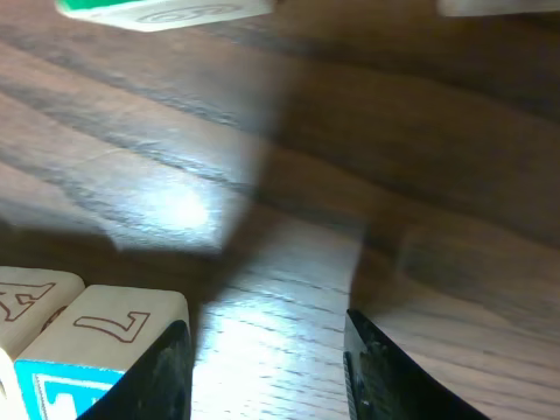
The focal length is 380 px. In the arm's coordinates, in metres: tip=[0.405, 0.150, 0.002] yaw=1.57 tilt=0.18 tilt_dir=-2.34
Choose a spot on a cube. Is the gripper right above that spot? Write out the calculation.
Cube: at (91, 344)
Spot straight below the gripper: (259, 323)
Gap right in the image ≈ -0.034 m
Gap up in the image ≈ 0.007 m (measured parallel to the ground, though from here the point appears below the landing spot)
Image right, in the arm's axes = (cos(yaw), sin(yaw)) = (cos(1.57), sin(1.57)) = (0.001, 1.000)
Image up, in the arm's axes = (-sin(yaw), cos(yaw)) = (-1.000, 0.001)
Move = gap right · image right + gap up · image up = -0.034 · (0.001, 1.000) + 0.007 · (-1.000, 0.001) = (-0.007, -0.034) m
New position = tip + move = (0.405, 0.150) + (-0.007, -0.034) = (0.398, 0.116) m
Distance to move = √((-0.007)² + (-0.034)²) = 0.035 m
Lined up (within 0.02 m)? 0.035 ≥ 0.02, so no
